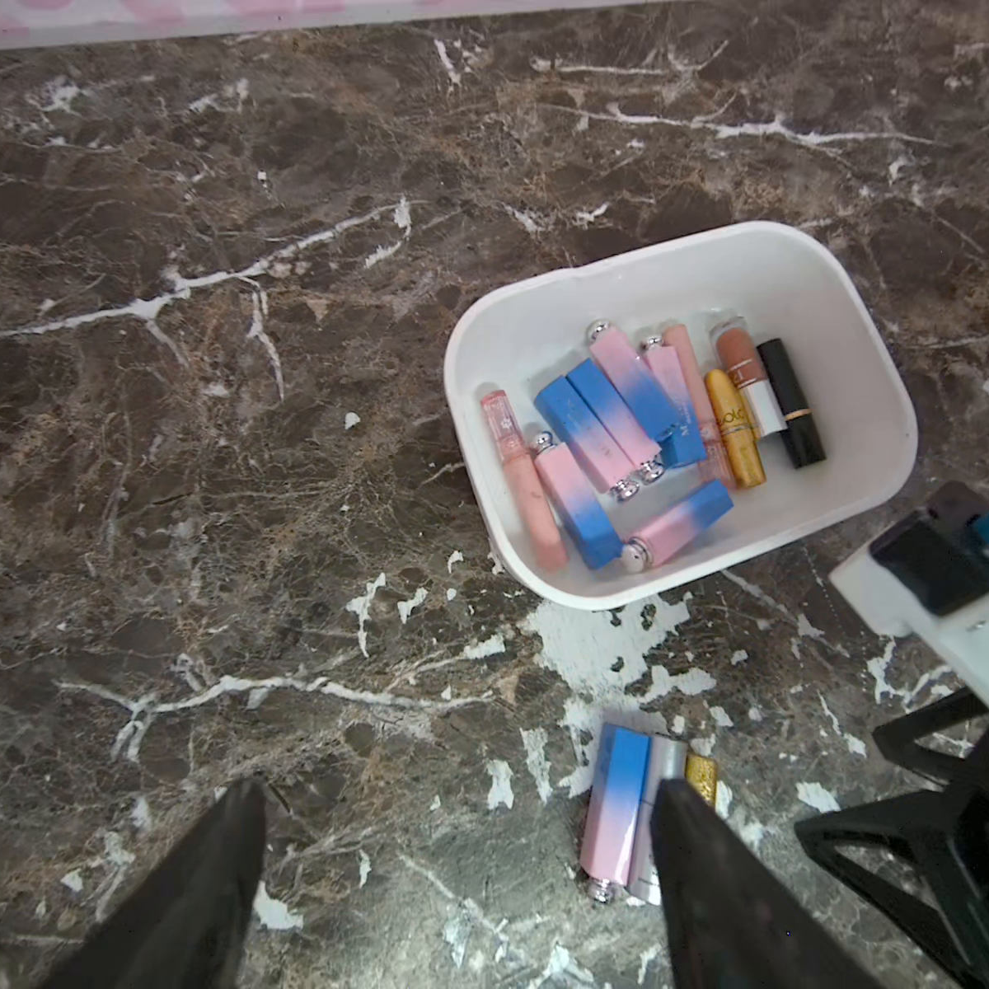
How far must the end effector move forward until its tips are level with the lipstick at x=523, y=482? Tell me briefly.
Answer: Still 22.8 cm.
Relative to the gripper, is the lipstick at x=523, y=482 on the left? Yes or no?
Answer: No.
